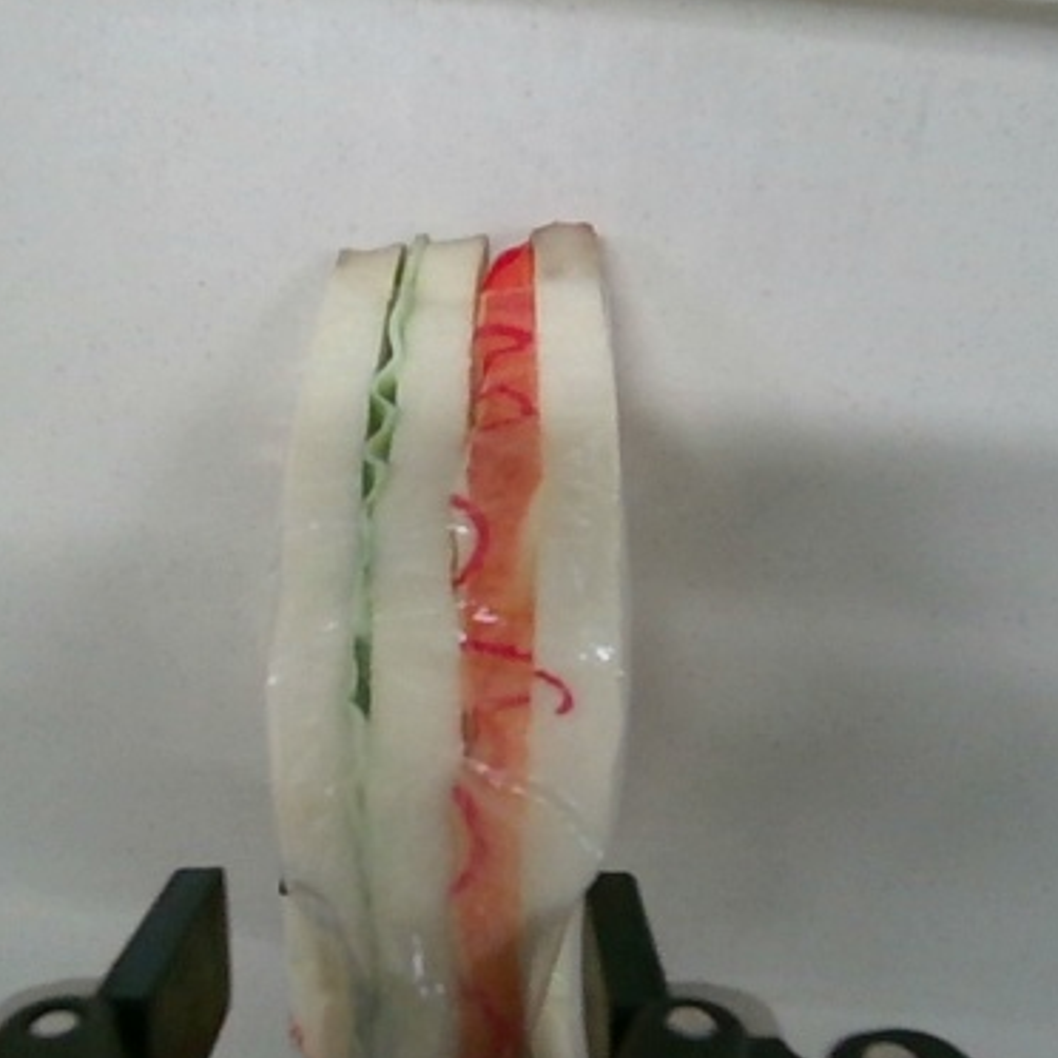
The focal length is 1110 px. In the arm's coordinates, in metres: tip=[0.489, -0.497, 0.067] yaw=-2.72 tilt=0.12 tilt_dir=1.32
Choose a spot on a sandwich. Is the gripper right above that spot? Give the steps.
Sandwich: at (450, 695)
Spot straight below the gripper: (409, 919)
Offset right in the image ≈ 0.008 m
Offset up in the image ≈ 0.037 m
Image right, in the arm's axes = (cos(yaw), sin(yaw)) = (cos(-2.72), sin(-2.72)) = (-0.912, -0.409)
Image up, in the arm's axes = (-sin(yaw), cos(yaw)) = (0.409, -0.912)
Move = offset right * image right + offset up * image up = 0.008 * (-0.912, -0.409) + 0.037 * (0.409, -0.912) = (0.008, -0.037) m
Target = tip + move = (0.489, -0.497) + (0.008, -0.037) = (0.497, -0.534) m
Distance to move = sqrt(0.008^2 + (-0.037)^2) = 0.038 m
Lined up (within 0.02 m)? 0.038 >= 0.02, so no
